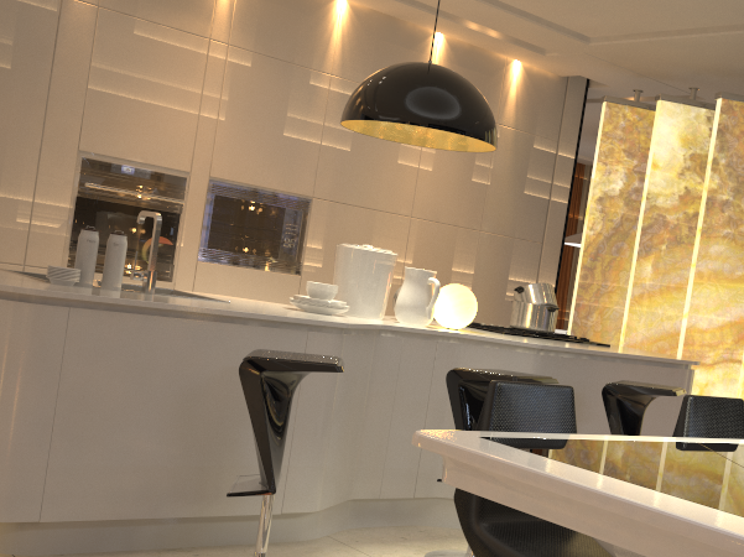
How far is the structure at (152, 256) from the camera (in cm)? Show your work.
Edge pixels: (150, 210), (144, 291)
True size: about 31.1 cm
Size in pixels = sqrt((150 - 144)^2 + (291 - 210)^2) = 81 px
Focal length: about 1100 px
Depth = focal length * true size / size in pixels = 1100 * 31.1 / 81 = 422.3 cm
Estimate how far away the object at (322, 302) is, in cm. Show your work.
Edge pixels: (291, 299), (346, 303)
True size: about 24.2 cm
Size in pixels = sqrt((346 - 291)^2 + (303 - 299)^2) = 55 px
Depth = focal length * true size / size in pixels = 1100 * 24.2 / 55 = 484.0 cm
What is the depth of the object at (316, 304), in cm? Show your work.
Edge pixels: (290, 301), (348, 308)
True size: about 25.2 cm
Size in pixels = sqrt((348 - 290)^2 + (308 - 301)^2) = 58 px
Depth = focal length * true size / size in pixels = 1100 * 25.2 / 58 = 477.9 cm
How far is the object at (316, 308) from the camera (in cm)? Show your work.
Edge pixels: (291, 304), (348, 307)
True size: about 24.8 cm
Size in pixels = sqrt((348 - 291)^2 + (307 - 304)^2) = 57 px
Depth = focal length * true size / size in pixels = 1100 * 24.8 / 57 = 478.6 cm
